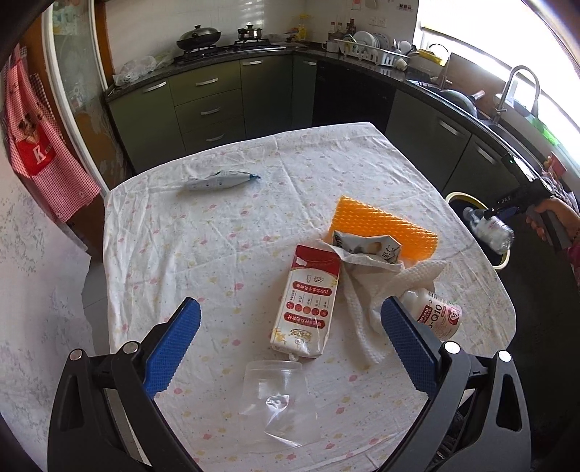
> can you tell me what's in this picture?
a kitchen with dark green cabinets and a white table holding various packages, with blue-padded gripper fingers in front and another gripper at the right.
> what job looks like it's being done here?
it looks like items are being cleared off the table into a round container.
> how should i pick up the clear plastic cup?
grip it lightly by the sides so the thin plastic doesn't get crushed.
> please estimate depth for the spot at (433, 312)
191 millimeters or so.
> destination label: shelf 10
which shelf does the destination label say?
shelf 10
